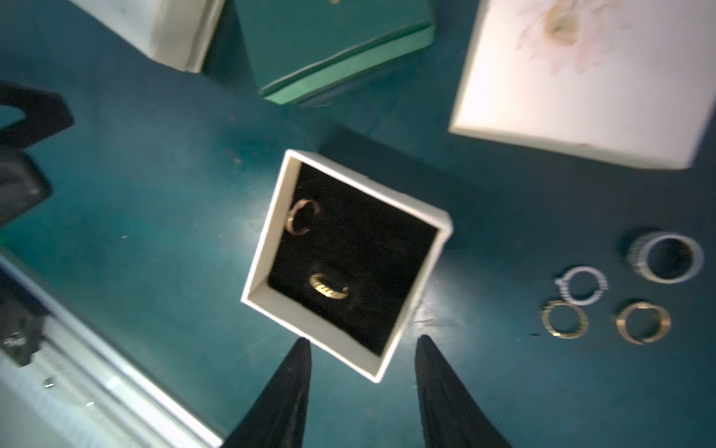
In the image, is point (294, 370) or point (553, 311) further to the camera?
point (553, 311)

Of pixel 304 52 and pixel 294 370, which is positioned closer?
pixel 294 370

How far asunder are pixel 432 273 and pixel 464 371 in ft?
0.196

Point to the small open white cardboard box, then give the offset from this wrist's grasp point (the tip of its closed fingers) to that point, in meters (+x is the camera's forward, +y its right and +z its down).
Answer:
(267, 232), offset (0.039, -0.052, -0.043)

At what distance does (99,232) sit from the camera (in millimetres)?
207

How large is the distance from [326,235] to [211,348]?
14.0 cm

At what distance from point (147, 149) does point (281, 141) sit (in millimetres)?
110

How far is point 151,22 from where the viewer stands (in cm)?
12.8

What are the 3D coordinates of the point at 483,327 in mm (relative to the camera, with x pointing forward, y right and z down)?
(145, 73, 59)

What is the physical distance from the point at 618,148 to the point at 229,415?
0.291 metres

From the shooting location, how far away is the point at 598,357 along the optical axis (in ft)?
0.436

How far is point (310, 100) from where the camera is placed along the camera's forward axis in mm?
151

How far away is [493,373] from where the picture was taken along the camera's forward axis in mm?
147

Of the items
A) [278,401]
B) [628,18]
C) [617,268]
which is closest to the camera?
[278,401]

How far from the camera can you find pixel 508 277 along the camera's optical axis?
0.138 metres

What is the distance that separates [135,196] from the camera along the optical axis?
0.633ft

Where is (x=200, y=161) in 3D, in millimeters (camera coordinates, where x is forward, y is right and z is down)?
(175, -109, -36)

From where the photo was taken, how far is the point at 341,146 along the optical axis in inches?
5.90
